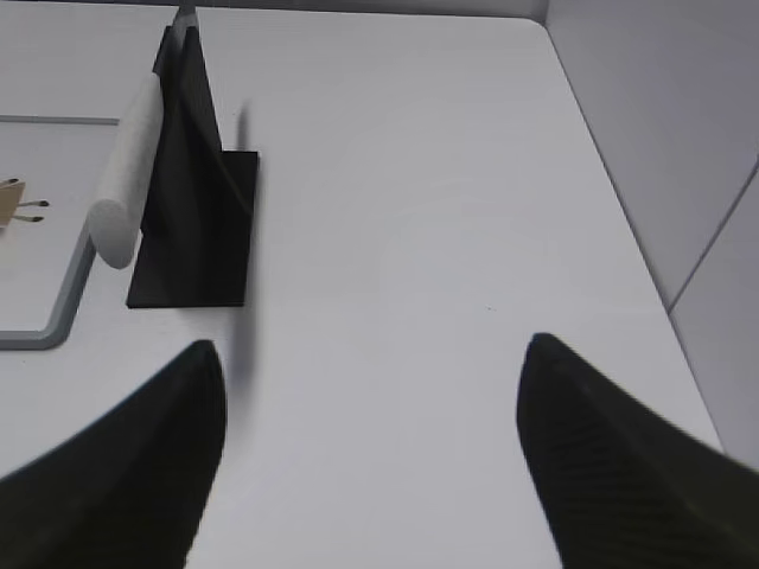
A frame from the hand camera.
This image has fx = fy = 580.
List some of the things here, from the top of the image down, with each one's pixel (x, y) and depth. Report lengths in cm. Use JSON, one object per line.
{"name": "white cylinder roll", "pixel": [115, 213], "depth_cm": 25.7}
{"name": "black metal stand", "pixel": [197, 223], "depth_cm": 38.9}
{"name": "gray tray", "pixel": [45, 266], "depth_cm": 40.5}

